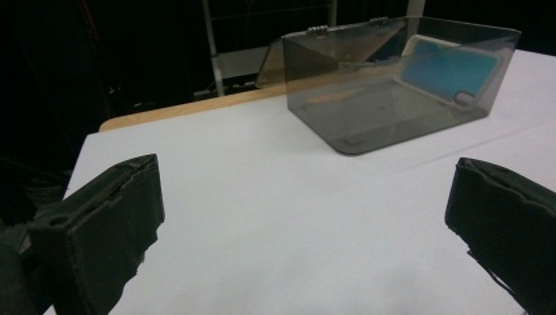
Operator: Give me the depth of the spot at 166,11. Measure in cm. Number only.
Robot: 147.4
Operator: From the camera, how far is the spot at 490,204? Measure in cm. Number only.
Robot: 7.5
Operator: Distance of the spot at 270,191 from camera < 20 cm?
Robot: No
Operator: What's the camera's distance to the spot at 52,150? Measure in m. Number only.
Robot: 1.254
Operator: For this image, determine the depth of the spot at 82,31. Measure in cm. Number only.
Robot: 115.4
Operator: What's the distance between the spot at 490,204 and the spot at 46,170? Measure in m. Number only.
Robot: 1.470
